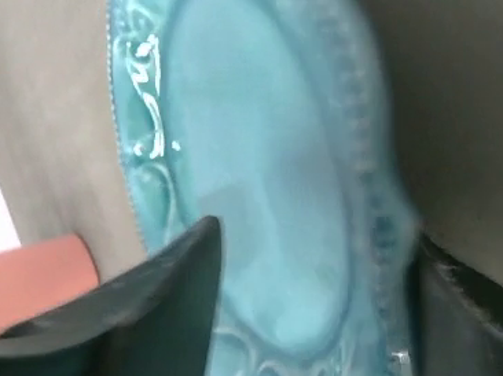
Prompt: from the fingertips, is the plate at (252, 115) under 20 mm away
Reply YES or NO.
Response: NO

